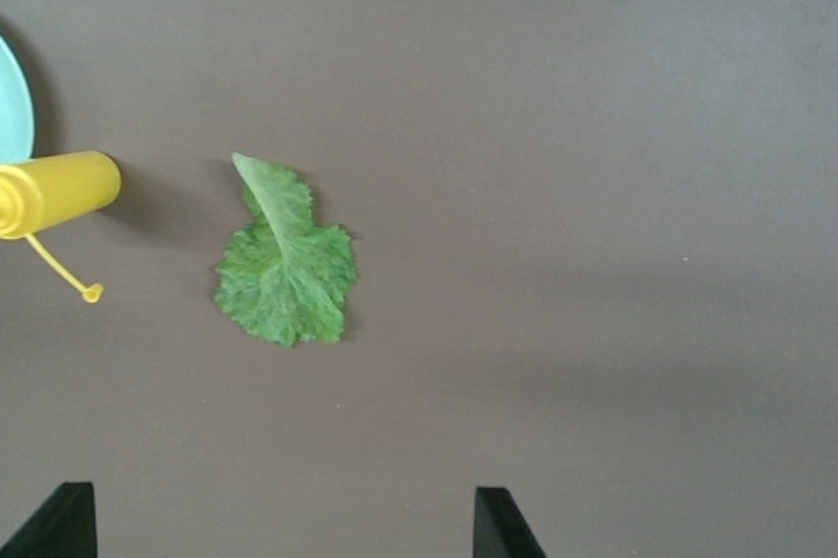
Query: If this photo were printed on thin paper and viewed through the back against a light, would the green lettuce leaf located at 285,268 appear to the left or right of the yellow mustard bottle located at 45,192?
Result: Left
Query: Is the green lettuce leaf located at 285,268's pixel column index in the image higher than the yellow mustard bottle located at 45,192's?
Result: Yes
